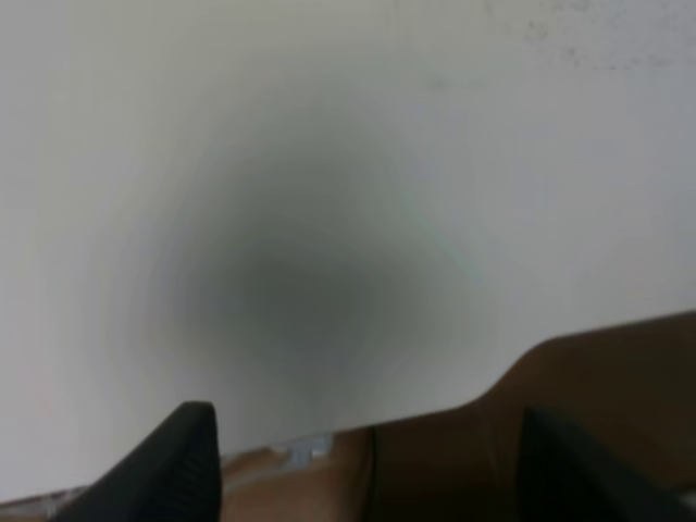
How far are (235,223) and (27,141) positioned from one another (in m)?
0.116

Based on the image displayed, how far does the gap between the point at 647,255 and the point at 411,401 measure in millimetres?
144

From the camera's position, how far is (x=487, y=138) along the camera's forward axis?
35.3cm

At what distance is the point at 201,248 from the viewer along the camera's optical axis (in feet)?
1.112

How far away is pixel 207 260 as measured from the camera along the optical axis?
338mm

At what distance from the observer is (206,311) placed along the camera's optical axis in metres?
0.334

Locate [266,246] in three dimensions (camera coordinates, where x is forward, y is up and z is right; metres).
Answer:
(0.340, 0.006, -0.041)

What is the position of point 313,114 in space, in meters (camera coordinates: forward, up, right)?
(0.353, 0.077, -0.018)

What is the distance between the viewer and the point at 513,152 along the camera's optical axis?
352mm

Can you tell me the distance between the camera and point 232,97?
1.161 feet

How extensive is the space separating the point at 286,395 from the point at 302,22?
0.655 feet

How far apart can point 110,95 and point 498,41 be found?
0.210 meters

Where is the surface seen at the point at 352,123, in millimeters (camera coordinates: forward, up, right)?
(353, 72, 3)

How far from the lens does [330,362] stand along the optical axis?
0.330 metres

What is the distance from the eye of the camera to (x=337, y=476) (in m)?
0.324

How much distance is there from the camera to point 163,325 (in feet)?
1.089

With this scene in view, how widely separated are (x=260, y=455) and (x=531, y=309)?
0.154 metres

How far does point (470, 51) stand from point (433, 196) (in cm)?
8.4
